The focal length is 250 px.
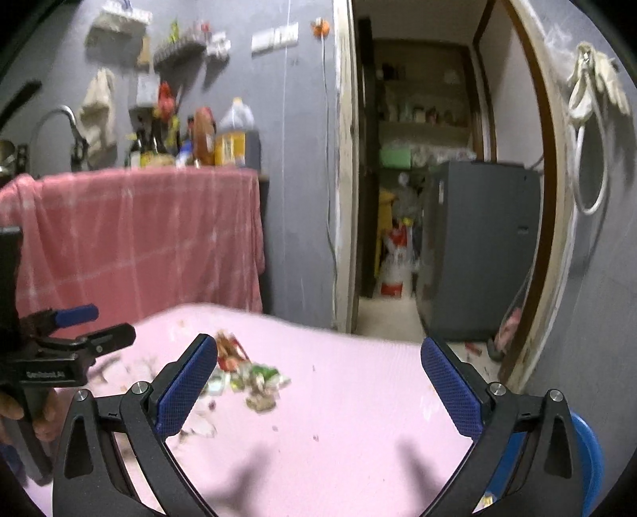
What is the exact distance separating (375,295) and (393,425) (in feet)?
4.83

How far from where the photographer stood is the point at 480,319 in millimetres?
946

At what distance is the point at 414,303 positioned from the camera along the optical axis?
1.48 meters

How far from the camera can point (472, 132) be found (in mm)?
1376

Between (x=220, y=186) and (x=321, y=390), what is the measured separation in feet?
1.48

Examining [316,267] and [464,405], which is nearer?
[464,405]

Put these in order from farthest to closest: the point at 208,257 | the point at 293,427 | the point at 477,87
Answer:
the point at 477,87, the point at 208,257, the point at 293,427

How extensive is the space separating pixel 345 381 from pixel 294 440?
9.0 cm

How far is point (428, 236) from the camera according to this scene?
1207 millimetres

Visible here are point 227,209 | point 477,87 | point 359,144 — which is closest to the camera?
point 227,209

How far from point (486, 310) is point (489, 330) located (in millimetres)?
125

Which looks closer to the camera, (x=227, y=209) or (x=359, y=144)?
(x=227, y=209)

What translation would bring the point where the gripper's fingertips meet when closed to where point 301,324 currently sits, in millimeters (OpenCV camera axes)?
(-50, 160, 665)

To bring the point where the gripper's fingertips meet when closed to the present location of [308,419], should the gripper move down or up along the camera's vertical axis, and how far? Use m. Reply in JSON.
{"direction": "down", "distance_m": 0.100}

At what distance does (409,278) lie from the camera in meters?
1.54

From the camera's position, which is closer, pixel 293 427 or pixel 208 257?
pixel 293 427

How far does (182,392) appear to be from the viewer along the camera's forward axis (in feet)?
0.23

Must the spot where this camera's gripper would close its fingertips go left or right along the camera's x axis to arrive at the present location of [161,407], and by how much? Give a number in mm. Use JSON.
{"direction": "left", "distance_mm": 50}

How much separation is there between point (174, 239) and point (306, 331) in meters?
0.29

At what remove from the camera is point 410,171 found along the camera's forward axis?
145.9 centimetres

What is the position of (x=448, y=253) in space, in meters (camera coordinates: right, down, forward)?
(0.551, -0.047, 0.917)

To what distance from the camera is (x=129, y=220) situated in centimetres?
29.3

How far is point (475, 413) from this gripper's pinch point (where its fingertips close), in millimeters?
90

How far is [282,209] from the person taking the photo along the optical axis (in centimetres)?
70.6

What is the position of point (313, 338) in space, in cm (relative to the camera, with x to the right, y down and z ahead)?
(-0.3, 9.8, 31.7)

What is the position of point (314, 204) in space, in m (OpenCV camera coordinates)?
(-0.003, -0.171, 0.677)

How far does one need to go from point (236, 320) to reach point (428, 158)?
175.6 centimetres
